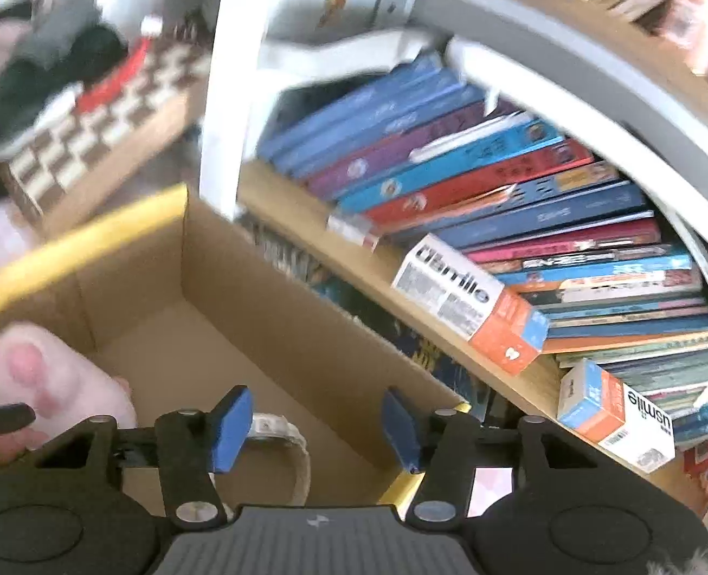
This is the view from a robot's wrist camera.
Looking at this photo, would you say the spot at pixel (160, 261) is nearer to the camera than the spot at pixel (19, 228)? (yes/no)
=> Yes
Does the spot at pixel (94, 186) appear deeper in the image than the spot at pixel (282, 292)? (yes/no)
=> Yes
So how far away from us is the spot at pixel (307, 369) in this picture in mm? Answer in a sentence.
=> It's roughly 268 millimeters from the lens.
Give the depth of the spot at pixel (219, 225) relative to the camera. (Unit: mm) Answer in a sentence.
=> It's about 259 millimeters away.
Where along the depth axis is the spot at pixel (649, 262), counting from the camera in mm? Tell me briefly.
=> Estimated at 274 millimeters.
What is the Euclidean distance between the spot at pixel (307, 369) and the spot at pixel (649, 262) in mm? Tell me briefly.
=> Roughly 292 millimeters in a straight line.
